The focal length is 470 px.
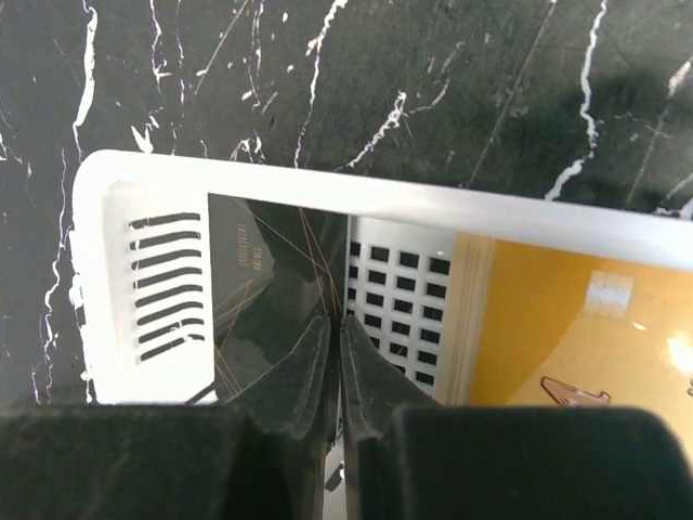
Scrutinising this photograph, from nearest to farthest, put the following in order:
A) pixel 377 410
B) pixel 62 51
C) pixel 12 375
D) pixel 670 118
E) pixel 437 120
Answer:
pixel 377 410, pixel 670 118, pixel 437 120, pixel 62 51, pixel 12 375

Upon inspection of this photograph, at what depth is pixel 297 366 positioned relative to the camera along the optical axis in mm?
101

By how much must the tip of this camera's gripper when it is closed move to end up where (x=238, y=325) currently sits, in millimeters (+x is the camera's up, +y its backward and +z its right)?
(-3, -21, -36)

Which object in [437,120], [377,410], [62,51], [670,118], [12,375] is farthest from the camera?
[12,375]

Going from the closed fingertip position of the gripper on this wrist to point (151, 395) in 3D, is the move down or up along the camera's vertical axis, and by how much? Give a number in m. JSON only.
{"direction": "down", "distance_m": 0.031}

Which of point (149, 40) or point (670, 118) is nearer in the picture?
point (670, 118)

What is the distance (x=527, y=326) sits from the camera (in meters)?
0.115

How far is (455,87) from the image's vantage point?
0.417 feet

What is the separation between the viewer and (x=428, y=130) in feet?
0.437

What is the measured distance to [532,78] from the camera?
0.387 ft

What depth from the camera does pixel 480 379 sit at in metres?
0.126

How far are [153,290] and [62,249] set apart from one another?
0.098 m

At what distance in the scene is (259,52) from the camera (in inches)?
6.00

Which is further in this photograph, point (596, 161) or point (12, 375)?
point (12, 375)

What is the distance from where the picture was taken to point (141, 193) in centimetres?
14.9

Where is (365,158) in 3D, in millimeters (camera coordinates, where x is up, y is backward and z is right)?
(31, -144, 6)

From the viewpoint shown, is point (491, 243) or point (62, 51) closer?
point (491, 243)

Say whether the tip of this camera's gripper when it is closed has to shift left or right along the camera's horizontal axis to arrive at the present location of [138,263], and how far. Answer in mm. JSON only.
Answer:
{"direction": "left", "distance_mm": 71}

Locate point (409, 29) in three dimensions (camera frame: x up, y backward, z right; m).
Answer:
(0.063, -0.129, 0.017)

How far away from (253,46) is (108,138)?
0.275ft

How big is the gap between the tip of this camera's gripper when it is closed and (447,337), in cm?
3.7

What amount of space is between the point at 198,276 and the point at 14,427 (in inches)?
5.94

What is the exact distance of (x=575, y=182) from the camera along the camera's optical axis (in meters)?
0.119

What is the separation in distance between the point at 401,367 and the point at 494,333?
0.138 feet

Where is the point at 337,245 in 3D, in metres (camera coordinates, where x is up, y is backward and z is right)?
(0.004, -0.145, -0.003)

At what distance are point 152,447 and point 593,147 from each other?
11.9 cm

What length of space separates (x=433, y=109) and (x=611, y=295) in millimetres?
66
